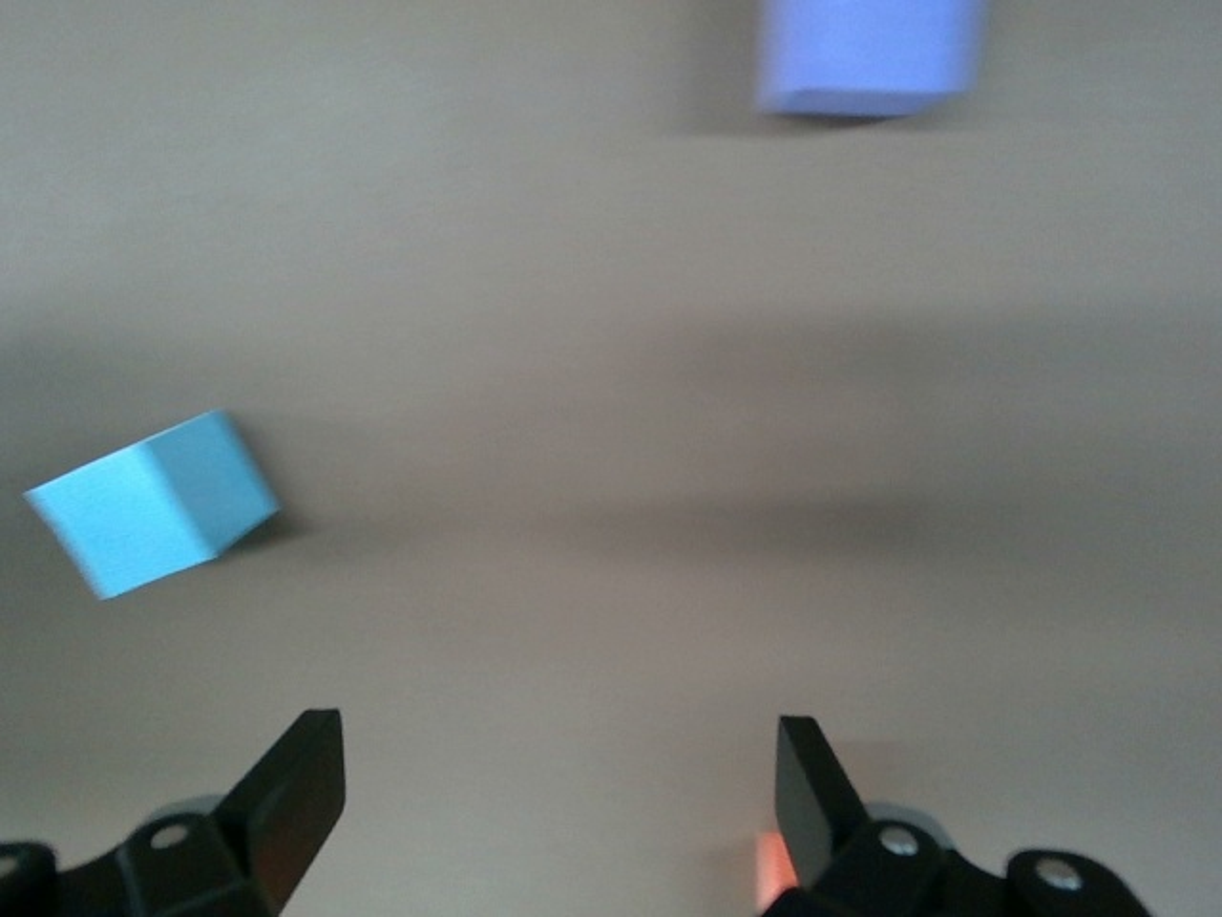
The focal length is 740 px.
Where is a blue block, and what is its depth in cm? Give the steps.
Location: (153, 503)
Edges: (129, 447), (182, 567)
Apparent size = sqrt((182 - 129)**2 + (567 - 447)**2) = 131 px
True size ~ 5.9 cm
Distance from the camera = focal length * true size / apparent size = 740 * 5.9 / 131 = 33.3 cm
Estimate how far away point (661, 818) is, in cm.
44.2
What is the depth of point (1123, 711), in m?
0.40
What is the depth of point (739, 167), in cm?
32.8
